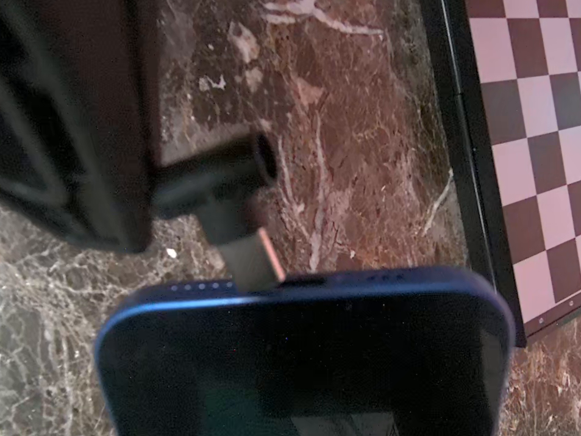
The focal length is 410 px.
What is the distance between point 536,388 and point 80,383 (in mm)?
282

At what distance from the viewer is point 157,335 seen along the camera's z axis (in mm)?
64

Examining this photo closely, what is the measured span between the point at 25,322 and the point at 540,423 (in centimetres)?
31.3

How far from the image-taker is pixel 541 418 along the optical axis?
26.7 centimetres

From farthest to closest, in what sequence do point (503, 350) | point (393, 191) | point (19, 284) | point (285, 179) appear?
point (393, 191), point (285, 179), point (19, 284), point (503, 350)

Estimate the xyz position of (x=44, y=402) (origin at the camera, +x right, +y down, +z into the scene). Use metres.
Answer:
(-0.090, 0.064, 0.147)

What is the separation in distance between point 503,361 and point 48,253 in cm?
15.5

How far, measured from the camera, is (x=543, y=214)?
0.241 meters

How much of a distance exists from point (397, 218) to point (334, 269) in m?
0.050

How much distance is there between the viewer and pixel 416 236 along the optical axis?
0.235 m

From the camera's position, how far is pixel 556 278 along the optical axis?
0.242 m

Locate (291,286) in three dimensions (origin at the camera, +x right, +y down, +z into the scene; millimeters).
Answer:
(0, 10, 63)

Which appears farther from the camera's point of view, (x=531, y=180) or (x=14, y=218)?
(x=531, y=180)

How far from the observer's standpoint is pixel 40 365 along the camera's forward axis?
14.9 centimetres

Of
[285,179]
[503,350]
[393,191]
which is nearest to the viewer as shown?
[503,350]

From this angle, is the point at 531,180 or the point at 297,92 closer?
the point at 297,92

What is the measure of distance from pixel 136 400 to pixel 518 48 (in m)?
0.265

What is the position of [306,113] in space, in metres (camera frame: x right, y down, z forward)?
(0.009, -0.047, 0.212)

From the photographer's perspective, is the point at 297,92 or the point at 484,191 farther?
the point at 484,191

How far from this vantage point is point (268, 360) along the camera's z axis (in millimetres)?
65

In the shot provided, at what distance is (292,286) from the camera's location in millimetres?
63

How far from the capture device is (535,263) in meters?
0.234

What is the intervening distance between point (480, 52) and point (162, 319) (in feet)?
0.751
